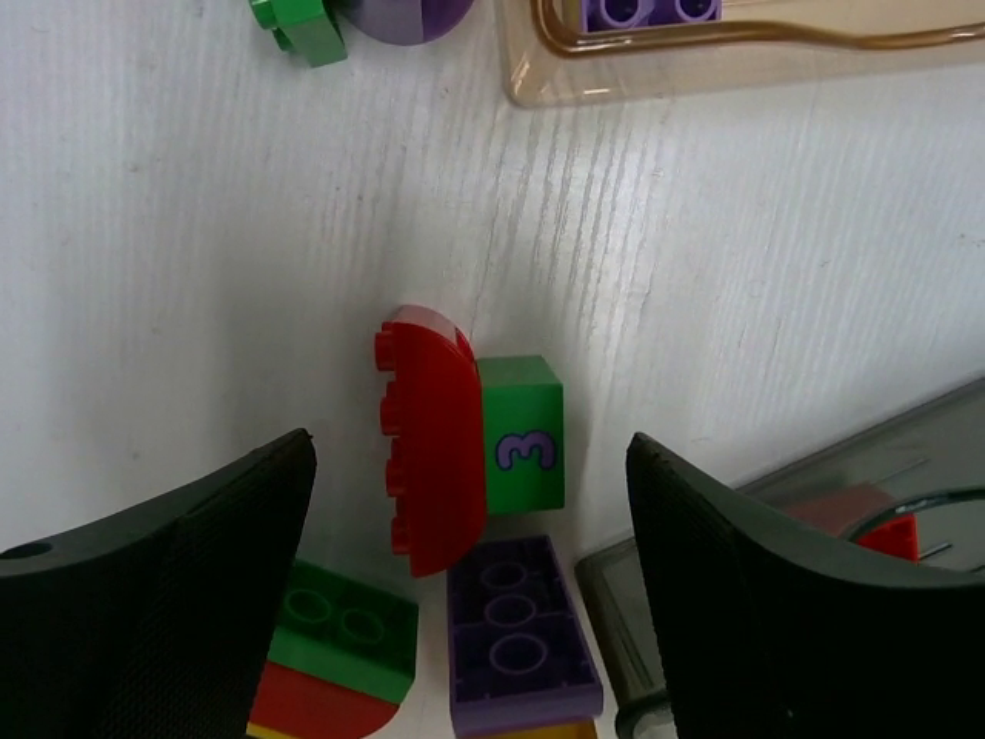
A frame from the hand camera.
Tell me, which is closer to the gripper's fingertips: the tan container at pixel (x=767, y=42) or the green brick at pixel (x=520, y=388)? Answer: the green brick
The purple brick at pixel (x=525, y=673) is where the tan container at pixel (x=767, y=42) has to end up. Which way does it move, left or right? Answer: left
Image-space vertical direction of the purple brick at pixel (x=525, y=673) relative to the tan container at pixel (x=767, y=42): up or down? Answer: down
